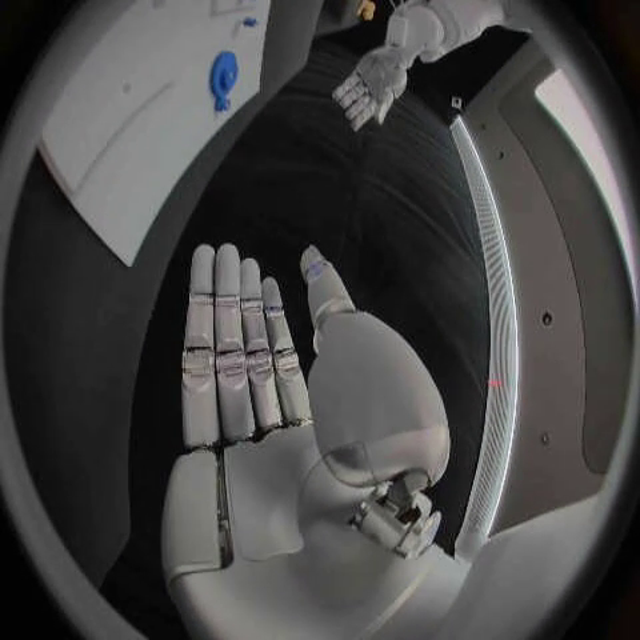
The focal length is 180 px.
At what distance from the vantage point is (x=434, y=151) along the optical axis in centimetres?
119.3

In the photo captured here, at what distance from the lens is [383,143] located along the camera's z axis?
931 mm

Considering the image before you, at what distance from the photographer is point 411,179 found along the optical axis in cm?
95.0

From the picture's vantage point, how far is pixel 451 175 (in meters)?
1.23

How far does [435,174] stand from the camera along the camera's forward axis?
110.1 centimetres

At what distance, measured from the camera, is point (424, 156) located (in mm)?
1097

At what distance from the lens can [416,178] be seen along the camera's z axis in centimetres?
97.9

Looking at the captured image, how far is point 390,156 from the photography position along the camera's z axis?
0.93m

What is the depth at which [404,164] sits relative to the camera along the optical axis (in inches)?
37.87
